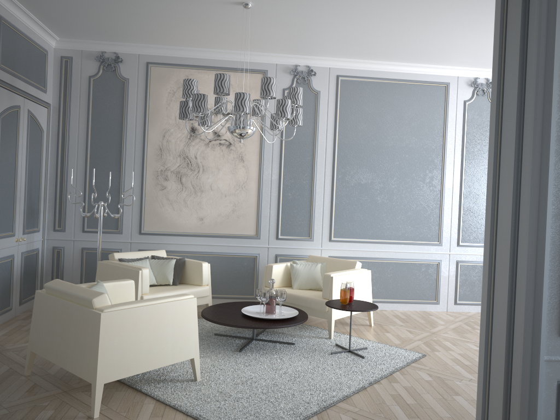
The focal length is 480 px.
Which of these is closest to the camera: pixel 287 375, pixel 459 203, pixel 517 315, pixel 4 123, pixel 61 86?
pixel 517 315

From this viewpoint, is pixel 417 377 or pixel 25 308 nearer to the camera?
pixel 417 377

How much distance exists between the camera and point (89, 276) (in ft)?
16.8

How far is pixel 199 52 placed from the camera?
519cm

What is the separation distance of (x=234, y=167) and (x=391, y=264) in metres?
2.05

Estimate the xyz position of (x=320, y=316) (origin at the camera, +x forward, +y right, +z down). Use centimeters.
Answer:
(424, 35, 100)

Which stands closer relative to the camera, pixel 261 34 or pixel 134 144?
pixel 261 34

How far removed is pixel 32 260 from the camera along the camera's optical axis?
479 cm

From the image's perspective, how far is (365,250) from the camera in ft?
17.7

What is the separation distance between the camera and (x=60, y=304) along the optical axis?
9.38 feet

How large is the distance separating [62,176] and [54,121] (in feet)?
1.93

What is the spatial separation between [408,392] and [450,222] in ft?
9.30

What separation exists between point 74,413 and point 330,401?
1416 millimetres

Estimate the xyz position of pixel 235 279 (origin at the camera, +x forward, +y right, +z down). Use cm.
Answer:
(527, -48, 84)

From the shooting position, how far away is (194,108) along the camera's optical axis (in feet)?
11.6

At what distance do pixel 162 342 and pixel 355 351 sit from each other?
1651 millimetres

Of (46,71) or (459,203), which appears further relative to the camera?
(459,203)

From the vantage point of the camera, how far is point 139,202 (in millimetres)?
5173

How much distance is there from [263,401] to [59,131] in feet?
12.1

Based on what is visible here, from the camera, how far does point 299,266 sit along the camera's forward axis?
476 centimetres

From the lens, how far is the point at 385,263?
5.42 metres

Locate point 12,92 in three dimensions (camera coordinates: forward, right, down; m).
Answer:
(4.21, -2.33, -0.95)

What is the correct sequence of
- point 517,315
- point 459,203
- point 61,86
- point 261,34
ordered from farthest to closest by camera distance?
1. point 459,203
2. point 61,86
3. point 261,34
4. point 517,315
